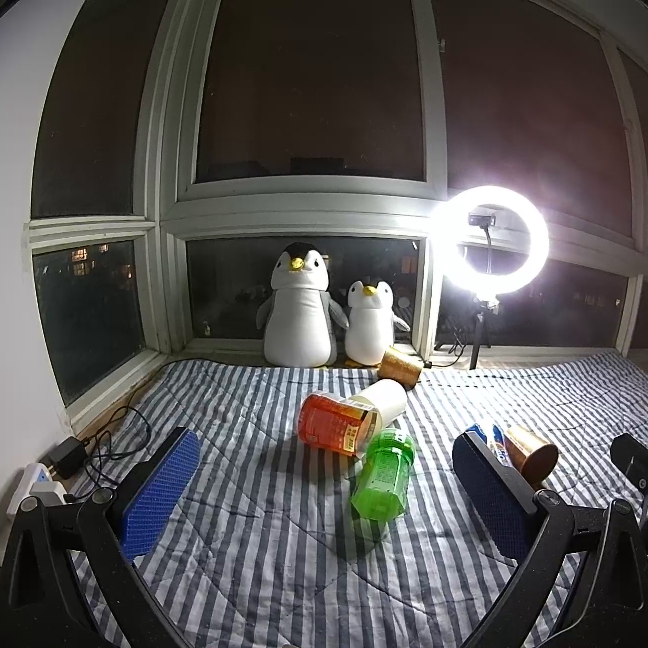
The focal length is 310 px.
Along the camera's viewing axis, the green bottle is 31.0 centimeters out.
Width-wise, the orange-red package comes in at 10.2 centimeters.
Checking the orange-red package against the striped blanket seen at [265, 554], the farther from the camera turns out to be the orange-red package.
